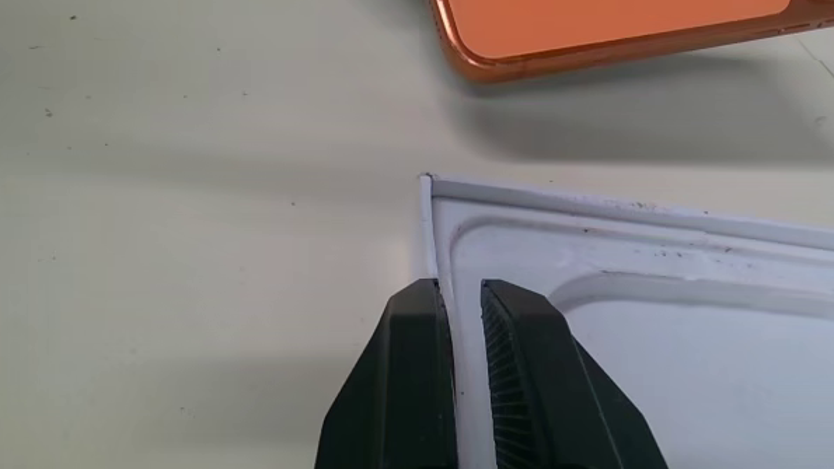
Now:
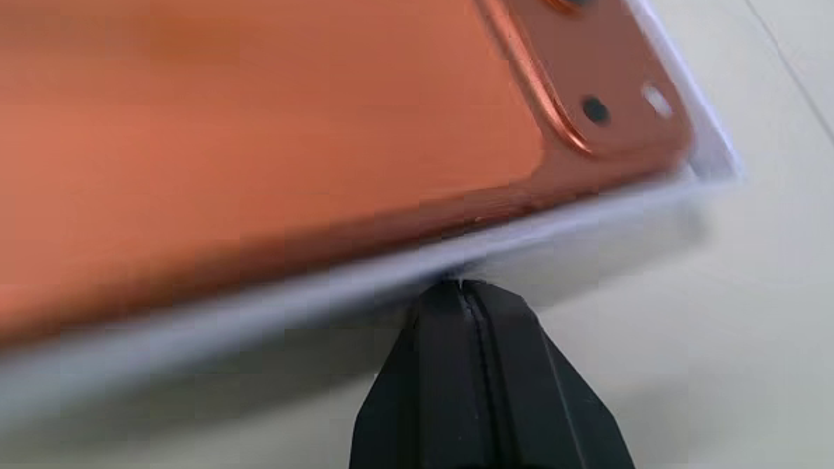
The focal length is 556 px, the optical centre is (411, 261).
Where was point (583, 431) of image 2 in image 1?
on the gripper
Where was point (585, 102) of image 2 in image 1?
moved
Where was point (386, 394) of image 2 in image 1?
on the gripper
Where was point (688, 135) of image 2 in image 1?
out of view
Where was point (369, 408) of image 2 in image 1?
on the gripper
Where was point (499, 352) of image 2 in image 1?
on the gripper
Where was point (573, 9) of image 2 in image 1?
out of view
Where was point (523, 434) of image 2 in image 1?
on the gripper
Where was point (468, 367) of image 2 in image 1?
on the gripper
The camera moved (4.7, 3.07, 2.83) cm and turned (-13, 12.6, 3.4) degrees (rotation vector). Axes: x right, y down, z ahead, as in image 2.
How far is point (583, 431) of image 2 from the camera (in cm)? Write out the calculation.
In image 1: it moves with the camera, so can't triangulate
Depth ≈ 6.2 cm
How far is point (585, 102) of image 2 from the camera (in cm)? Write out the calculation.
In image 1: it moved, so can't triangulate
Depth ≈ 10.7 cm
